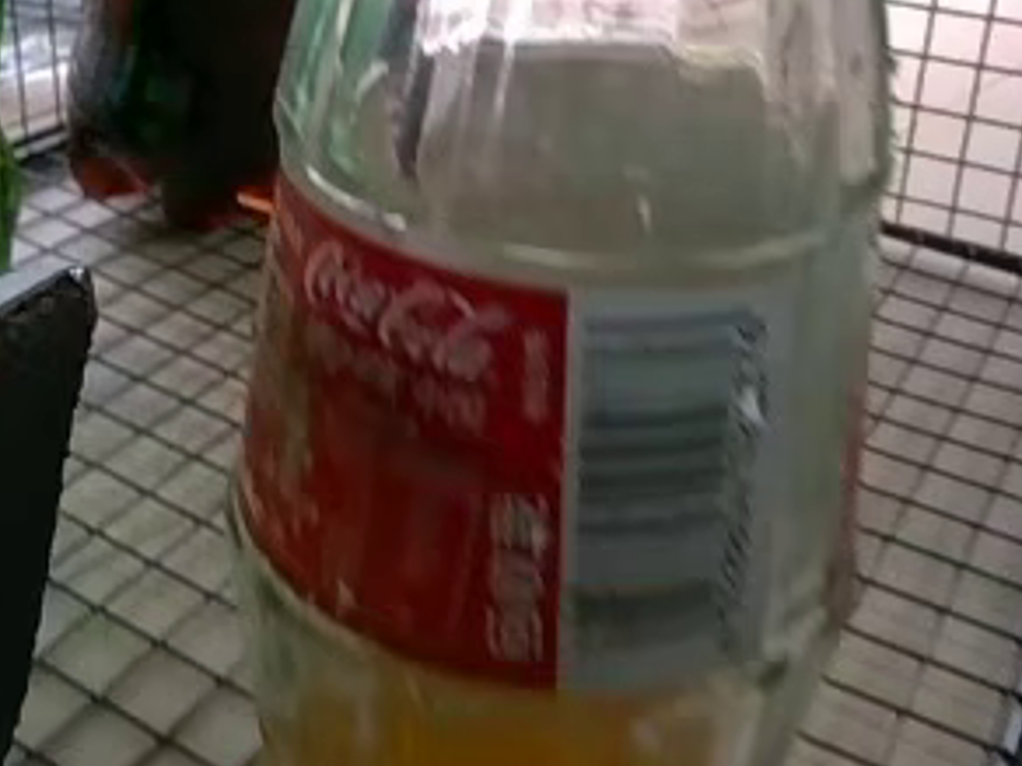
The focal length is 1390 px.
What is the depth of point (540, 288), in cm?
9.6
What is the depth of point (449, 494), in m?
0.102
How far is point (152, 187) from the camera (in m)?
0.324
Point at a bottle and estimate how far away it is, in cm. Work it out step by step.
Position in the image: (544, 501)
Edges: (279, 190), (868, 241)
Size in the image = √((868 - 279)² + (241 - 190)²) = 591 px
Actual size ≈ 4.4 cm
Depth = focal length × actual size / size in the image = 1390 × 4.4 / 591 = 10.3 cm
